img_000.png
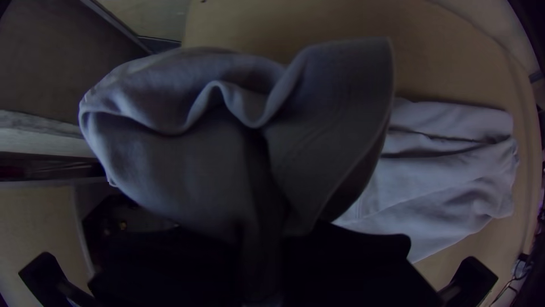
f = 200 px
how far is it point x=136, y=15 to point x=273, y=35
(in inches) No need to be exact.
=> A straight line from point x=136, y=15 to point x=273, y=35 would be 11 in long.
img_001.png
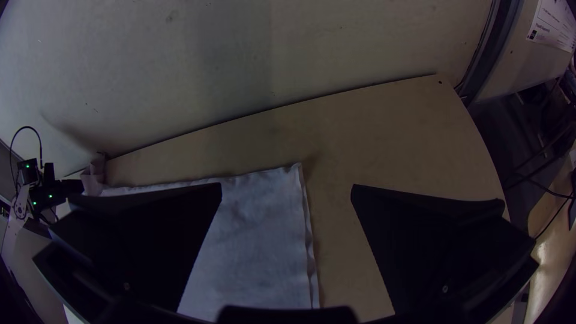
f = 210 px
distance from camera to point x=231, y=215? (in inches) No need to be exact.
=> The camera depth at point x=231, y=215 is 10 in.
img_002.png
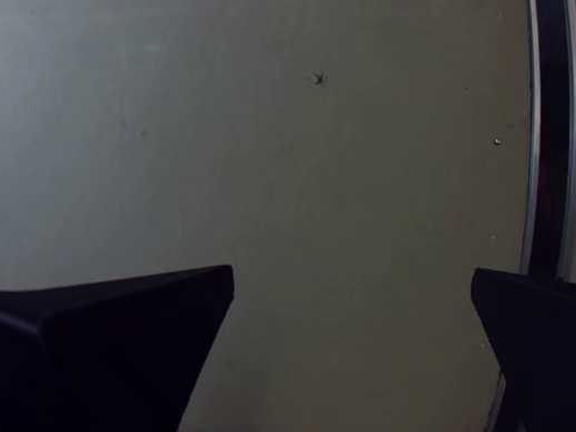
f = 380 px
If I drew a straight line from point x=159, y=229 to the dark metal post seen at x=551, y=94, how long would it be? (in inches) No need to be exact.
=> The segment joining point x=159, y=229 and the dark metal post seen at x=551, y=94 has a length of 28 in.
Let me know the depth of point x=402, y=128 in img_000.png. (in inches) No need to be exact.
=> The picture puts point x=402, y=128 in img_000.png at a depth of 7 in.
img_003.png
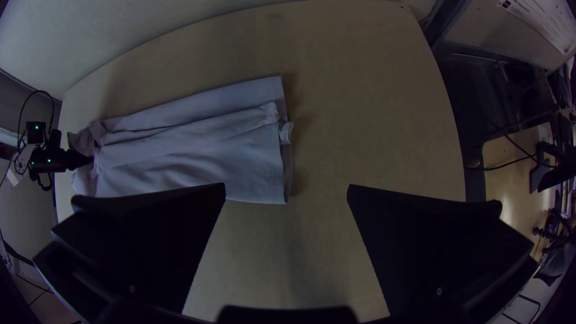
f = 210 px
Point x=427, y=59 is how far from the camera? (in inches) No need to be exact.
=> The camera sees point x=427, y=59 at a depth of 12 in.
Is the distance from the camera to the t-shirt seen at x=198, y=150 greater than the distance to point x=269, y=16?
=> Nope
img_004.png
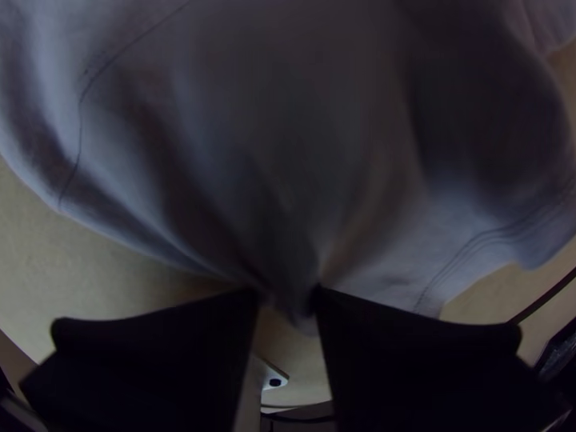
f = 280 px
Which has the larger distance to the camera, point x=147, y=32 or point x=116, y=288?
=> Looking at point x=147, y=32 and point x=116, y=288, the one further back is point x=116, y=288.
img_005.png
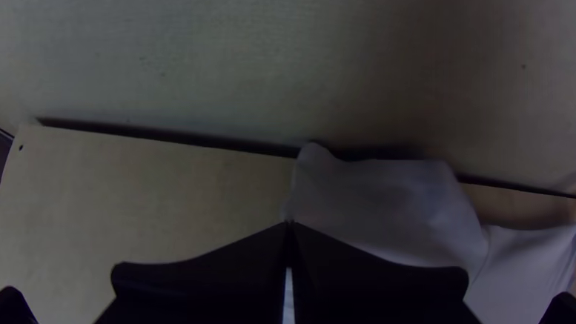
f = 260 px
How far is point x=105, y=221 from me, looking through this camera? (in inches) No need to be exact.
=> Point x=105, y=221 appears at a camera distance of 7 in.
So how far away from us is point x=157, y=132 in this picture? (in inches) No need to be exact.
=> In camera coordinates, point x=157, y=132 has a depth of 9 in.
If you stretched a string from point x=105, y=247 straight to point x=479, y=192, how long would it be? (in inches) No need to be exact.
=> Straight-line distance, point x=105, y=247 to point x=479, y=192: 16 in.
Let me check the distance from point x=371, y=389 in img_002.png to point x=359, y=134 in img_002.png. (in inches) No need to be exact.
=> The vector from point x=371, y=389 in img_002.png to point x=359, y=134 in img_002.png has a length of 17 in.
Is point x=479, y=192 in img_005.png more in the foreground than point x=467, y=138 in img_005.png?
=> Nope
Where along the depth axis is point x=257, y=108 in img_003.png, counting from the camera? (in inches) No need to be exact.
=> The picture puts point x=257, y=108 in img_003.png at a depth of 12 in.
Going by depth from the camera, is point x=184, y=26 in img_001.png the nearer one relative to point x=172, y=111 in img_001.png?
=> Yep
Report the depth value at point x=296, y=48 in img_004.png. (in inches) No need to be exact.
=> The camera sees point x=296, y=48 in img_004.png at a depth of 3 in.
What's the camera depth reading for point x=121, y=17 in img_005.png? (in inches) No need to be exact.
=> Relative to the camera, point x=121, y=17 in img_005.png sits at a depth of 4 in.
